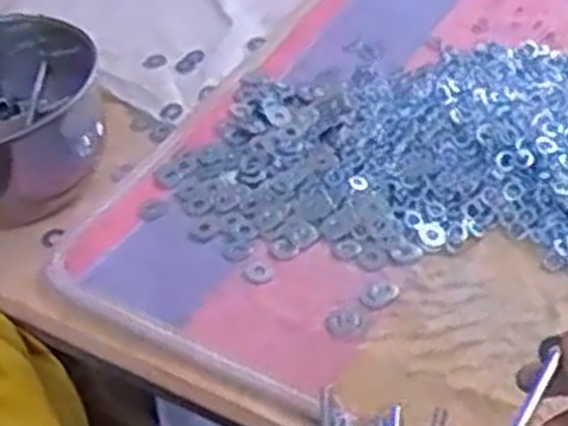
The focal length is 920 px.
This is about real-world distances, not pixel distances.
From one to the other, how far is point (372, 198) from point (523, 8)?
28.7cm

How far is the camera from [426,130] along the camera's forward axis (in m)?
0.654

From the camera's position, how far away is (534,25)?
0.799 metres

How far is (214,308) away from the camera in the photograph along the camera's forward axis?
0.570 m

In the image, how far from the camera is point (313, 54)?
783 mm

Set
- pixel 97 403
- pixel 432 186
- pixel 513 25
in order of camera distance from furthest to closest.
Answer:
pixel 513 25
pixel 97 403
pixel 432 186

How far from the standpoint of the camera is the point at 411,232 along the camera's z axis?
0.613 m

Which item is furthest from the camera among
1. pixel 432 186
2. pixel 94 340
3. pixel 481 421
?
pixel 432 186

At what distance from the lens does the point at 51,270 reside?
0.603 meters

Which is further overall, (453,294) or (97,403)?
(97,403)

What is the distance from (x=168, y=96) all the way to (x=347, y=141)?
0.164 meters

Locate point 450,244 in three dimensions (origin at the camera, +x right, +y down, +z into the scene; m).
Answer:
(0.109, 0.021, 0.610)

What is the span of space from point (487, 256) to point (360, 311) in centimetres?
9.6

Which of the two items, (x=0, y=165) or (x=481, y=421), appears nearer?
(x=481, y=421)

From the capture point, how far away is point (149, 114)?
0.733 m

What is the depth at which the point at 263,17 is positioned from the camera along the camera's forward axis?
2.750 feet

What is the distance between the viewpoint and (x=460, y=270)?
1.935 ft

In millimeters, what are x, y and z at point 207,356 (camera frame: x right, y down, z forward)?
(-44, 84, 534)

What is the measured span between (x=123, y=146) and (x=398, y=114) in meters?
0.210

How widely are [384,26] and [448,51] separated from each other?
0.073m

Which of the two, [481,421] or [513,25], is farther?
[513,25]

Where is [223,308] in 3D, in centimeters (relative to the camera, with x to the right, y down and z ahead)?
(-3.8, 5.9, 56.9)

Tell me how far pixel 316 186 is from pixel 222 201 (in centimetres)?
6.7
